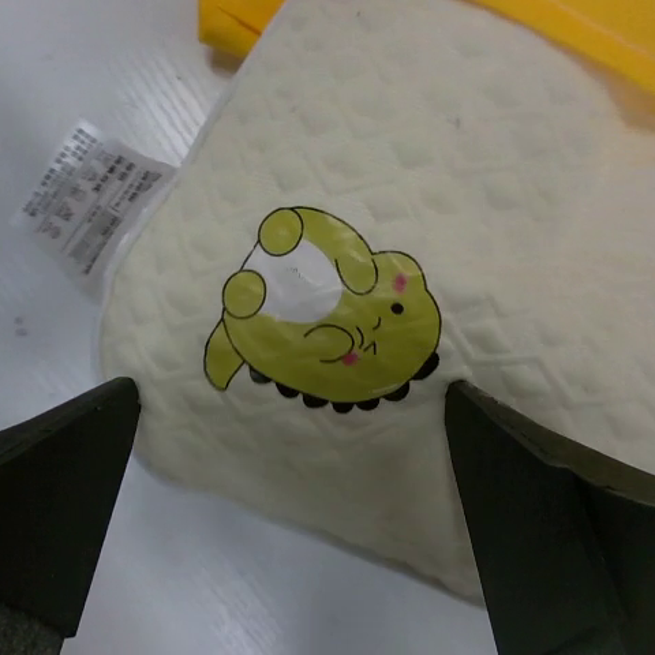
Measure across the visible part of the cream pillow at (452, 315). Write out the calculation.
True size ~ 14.8 cm
Opposite edges: (357, 548), (560, 52)
Apparent size = sqrt((560 - 357)**2 + (548 - 52)**2) = 536 px
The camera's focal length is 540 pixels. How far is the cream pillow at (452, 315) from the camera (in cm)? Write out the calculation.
Distance from the camera = focal length * true size / apparent size = 540 * 14.8 / 536 = 14.9 cm
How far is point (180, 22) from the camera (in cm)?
22.5
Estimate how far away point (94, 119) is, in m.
0.224
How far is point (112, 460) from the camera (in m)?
0.131
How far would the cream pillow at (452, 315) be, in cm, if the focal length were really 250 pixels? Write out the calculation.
Distance from the camera = focal length * true size / apparent size = 250 * 14.8 / 536 = 6.9 cm
